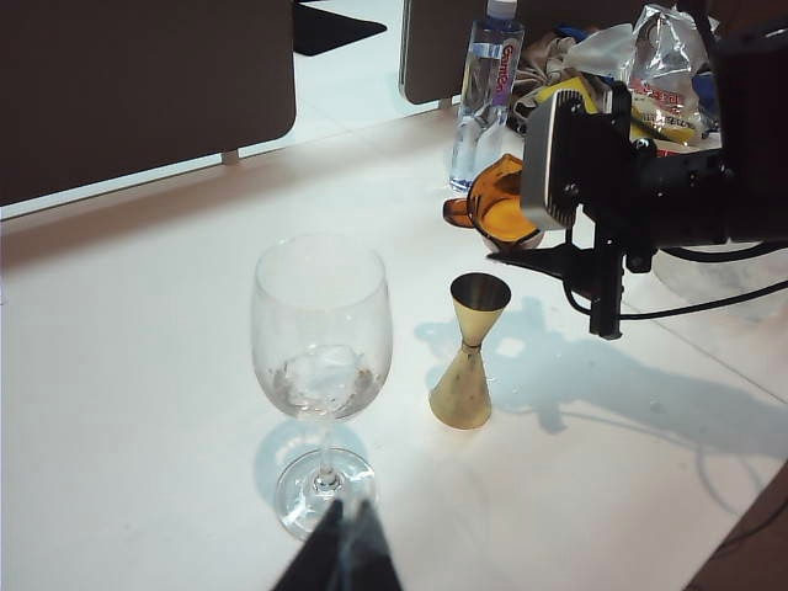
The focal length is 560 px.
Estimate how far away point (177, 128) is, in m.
0.683
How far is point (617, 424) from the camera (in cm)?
47.0
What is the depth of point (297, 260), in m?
0.300
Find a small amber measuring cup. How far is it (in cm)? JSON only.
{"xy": [488, 209], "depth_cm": 40.2}
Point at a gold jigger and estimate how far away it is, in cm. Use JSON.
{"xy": [461, 405], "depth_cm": 44.9}
